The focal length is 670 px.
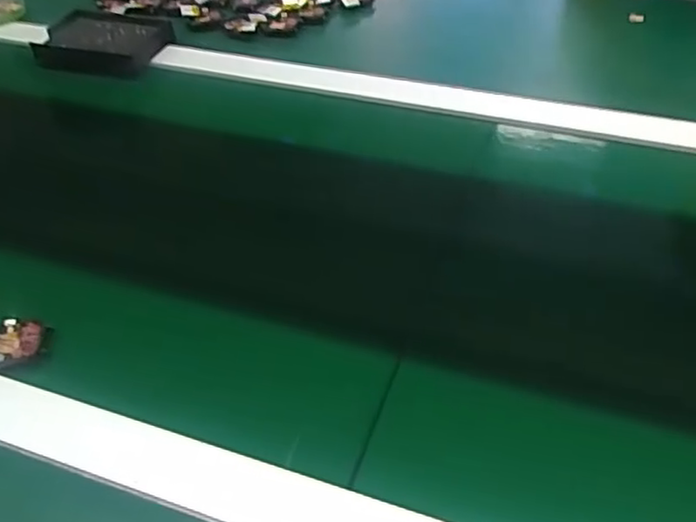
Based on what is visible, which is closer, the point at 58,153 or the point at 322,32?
the point at 322,32

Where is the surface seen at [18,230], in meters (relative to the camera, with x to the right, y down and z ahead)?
(-0.450, -0.042, 0.938)

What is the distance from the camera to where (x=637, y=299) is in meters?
1.019

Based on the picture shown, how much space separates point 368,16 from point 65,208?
0.552 metres

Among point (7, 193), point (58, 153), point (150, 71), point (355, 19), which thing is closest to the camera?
point (150, 71)

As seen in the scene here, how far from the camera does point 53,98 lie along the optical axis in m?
1.065

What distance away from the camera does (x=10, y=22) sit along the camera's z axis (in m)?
0.833

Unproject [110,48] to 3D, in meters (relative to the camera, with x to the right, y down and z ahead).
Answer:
(-0.260, -0.234, 0.742)

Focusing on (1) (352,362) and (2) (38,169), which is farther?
(2) (38,169)

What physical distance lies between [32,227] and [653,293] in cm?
92.6

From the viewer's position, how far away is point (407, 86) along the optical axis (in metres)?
0.735

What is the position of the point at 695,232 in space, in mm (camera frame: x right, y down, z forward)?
(526, -44, 979)

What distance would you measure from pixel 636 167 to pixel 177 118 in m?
0.666

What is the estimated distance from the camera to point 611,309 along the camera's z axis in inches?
40.52

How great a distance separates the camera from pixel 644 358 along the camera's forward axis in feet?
3.348

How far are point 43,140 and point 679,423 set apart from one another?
1.055 meters

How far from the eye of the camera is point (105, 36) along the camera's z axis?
767 mm

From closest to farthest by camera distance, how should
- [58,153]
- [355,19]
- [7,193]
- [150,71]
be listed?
[150,71] < [355,19] < [7,193] < [58,153]

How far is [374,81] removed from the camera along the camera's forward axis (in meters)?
0.723

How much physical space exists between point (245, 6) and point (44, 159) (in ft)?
1.349

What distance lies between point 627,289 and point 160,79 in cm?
74.5

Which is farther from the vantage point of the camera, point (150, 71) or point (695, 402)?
point (695, 402)

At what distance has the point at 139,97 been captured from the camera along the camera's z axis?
772mm
